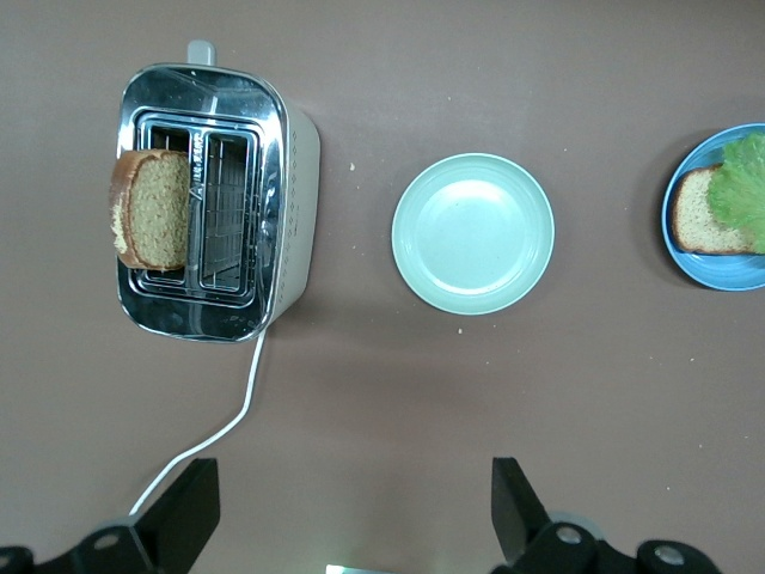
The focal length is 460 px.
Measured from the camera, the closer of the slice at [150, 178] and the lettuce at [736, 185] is the slice.
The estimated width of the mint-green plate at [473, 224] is 0.198 m.
